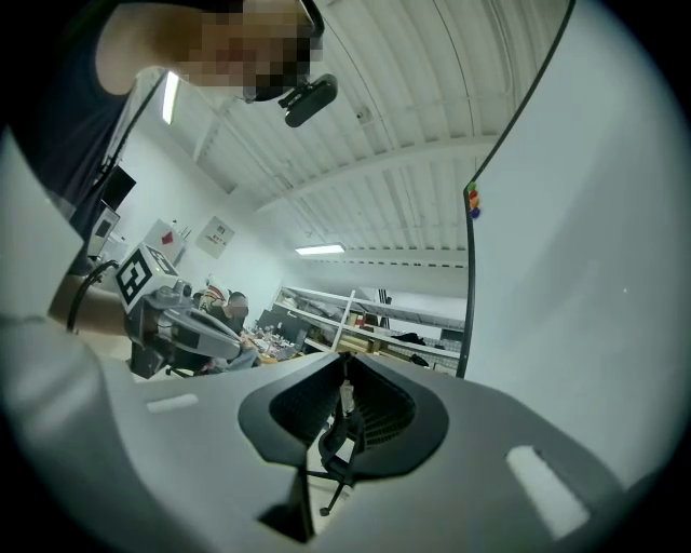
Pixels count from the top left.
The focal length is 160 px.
Q1. Along the optical axis, what's the offset from pixel (346, 153) to pixel (419, 274) in meters? A rough figure will do.
A1. Around 1.3 m.

Q2. In terms of depth, which comes first from the camera: pixel (244, 244) or pixel (377, 194)?
A2. Pixel (377, 194).

Q3. How far does the camera sit from pixel (218, 234) in meters? A rough figure will do.
A3. Around 2.2 m.

Q4. Camera distance of pixel (309, 267) in meters? A rough figure will do.
A4. Around 4.1 m.

Q5. How far does the camera sit from pixel (442, 274) in meters? A rough figure will do.
A5. Around 2.5 m.

